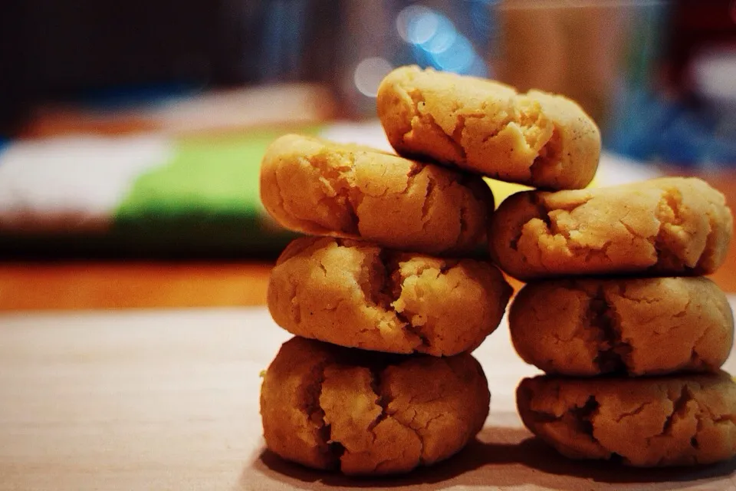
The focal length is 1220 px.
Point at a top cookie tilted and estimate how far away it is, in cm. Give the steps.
Location: (373, 196)
Edges: (261, 173), (486, 219)
Apparent size = sqrt((486 - 261)**2 + (219 - 173)**2) = 230 px
Real size ~ 4.4 cm
Distance from the camera = focal length * real size / apparent size = 1220 * 4.4 / 230 = 23.3 cm
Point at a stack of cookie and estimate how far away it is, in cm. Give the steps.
Location: (383, 293)
Edges: (359, 471), (414, 69)
Apparent size = sqrt((414 - 359)**2 + (471 - 69)**2) = 406 px
Real size ~ 7.8 cm
Distance from the camera = focal length * real size / apparent size = 1220 * 7.8 / 406 = 23.4 cm
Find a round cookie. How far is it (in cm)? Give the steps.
Location: (385, 297)
Edges: (270, 285), (504, 308)
Apparent size = sqrt((504 - 270)**2 + (308 - 285)**2) = 235 px
Real size ~ 4.5 cm
Distance from the camera = focal length * real size / apparent size = 1220 * 4.5 / 235 = 23.4 cm
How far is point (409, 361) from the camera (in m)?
0.239
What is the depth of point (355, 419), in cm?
23.1
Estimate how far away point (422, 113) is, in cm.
23.0
